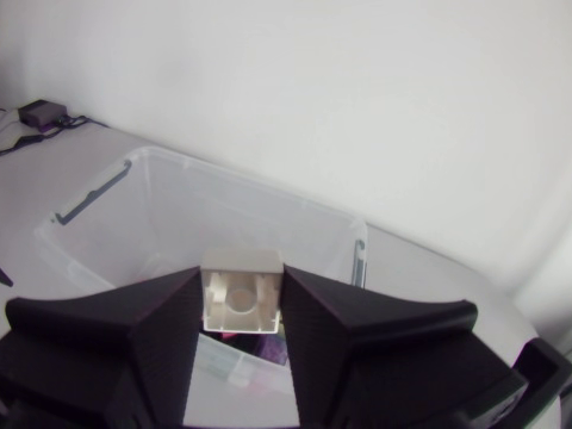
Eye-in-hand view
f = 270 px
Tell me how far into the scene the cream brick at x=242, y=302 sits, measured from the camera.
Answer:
That's 0.099 meters.
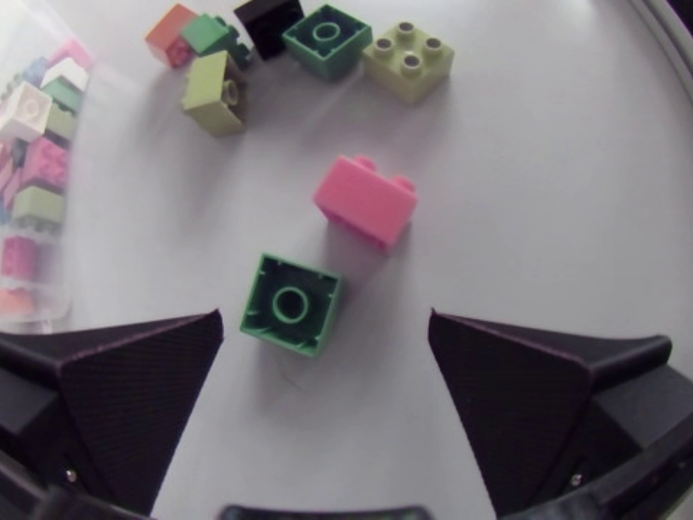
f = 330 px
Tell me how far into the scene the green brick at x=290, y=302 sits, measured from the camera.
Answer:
That's 0.119 meters.
